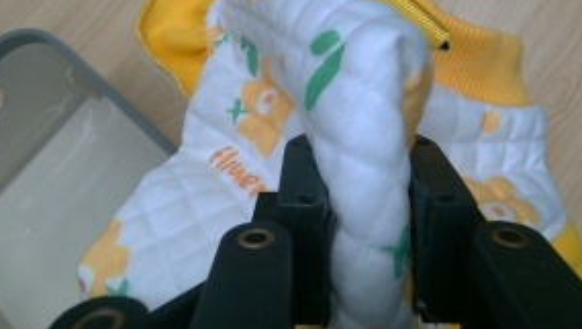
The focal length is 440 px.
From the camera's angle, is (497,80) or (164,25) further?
(164,25)

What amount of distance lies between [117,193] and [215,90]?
23.9 cm

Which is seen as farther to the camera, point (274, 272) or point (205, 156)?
point (205, 156)

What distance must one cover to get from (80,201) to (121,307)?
31.7cm

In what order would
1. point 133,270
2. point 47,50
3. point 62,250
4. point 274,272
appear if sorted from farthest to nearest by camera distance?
point 62,250
point 47,50
point 133,270
point 274,272

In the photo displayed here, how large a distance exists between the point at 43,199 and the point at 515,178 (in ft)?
1.135

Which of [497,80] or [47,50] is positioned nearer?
[497,80]

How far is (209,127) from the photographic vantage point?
5.22 inches

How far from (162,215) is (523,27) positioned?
1.005 ft

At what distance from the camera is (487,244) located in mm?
69

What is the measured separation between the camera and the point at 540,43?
0.305 m

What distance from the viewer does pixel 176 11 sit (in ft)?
0.597

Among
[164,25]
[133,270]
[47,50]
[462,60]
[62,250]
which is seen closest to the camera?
[133,270]

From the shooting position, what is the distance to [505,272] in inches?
2.46

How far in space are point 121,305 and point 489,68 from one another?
0.112 m

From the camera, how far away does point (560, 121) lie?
29.2 cm

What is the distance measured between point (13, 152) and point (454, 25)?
0.345 metres

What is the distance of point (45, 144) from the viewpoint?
362 millimetres

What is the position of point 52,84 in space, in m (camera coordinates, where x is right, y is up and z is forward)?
(-0.176, 0.059, 0.332)

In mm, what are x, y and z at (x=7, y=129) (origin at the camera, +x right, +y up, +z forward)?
(-207, 26, 332)

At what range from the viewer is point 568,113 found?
29.2cm

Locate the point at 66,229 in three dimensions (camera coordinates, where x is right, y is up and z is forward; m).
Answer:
(-0.170, -0.049, 0.347)

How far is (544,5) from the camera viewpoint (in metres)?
0.310
